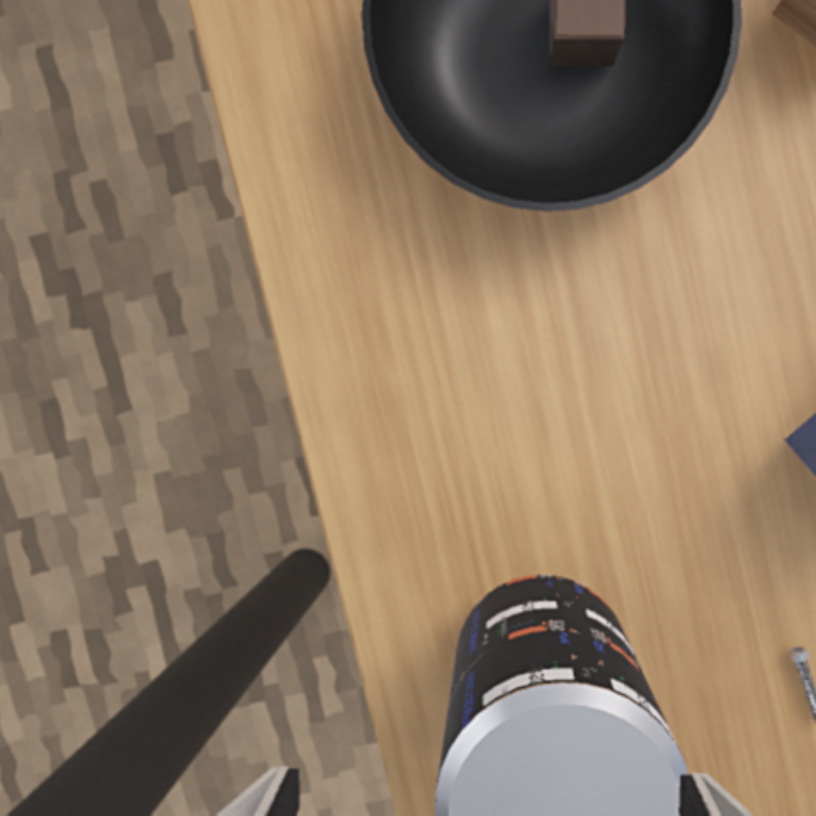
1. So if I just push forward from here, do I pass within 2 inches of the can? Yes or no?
yes
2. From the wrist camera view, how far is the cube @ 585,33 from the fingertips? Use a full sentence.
The straight-line distance between the gripper tips and the cube @ 585,33 is 10 inches.
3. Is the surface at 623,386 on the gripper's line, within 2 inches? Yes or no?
no
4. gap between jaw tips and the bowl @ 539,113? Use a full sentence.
Right now, the bowl is 10 inches from the gripper tips.
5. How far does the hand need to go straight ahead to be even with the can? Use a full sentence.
The axial distance from the jaws to the can is 2 inches.
